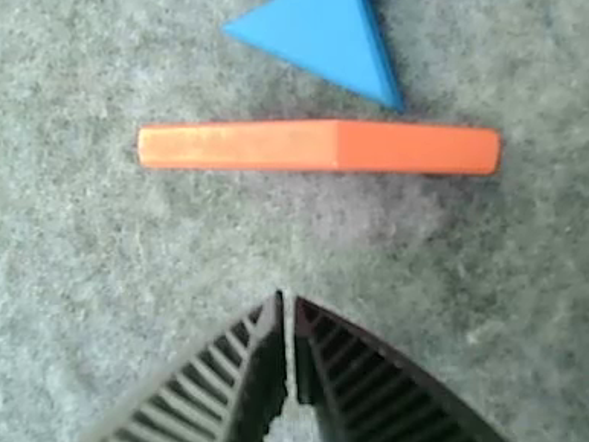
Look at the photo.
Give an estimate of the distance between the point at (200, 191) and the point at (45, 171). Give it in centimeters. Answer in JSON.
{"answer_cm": 5.4}
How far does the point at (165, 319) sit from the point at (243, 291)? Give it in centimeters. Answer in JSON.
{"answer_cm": 2.5}
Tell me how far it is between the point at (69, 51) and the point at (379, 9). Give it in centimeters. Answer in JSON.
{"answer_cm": 9.5}
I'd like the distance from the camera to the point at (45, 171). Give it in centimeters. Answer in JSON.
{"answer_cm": 21.2}
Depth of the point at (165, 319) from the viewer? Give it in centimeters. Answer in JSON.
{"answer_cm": 19.2}
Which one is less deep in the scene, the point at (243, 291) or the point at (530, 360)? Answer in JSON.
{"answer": "point at (530, 360)"}
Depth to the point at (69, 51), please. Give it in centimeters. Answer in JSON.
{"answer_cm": 20.8}
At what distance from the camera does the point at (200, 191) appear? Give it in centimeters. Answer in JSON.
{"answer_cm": 18.9}
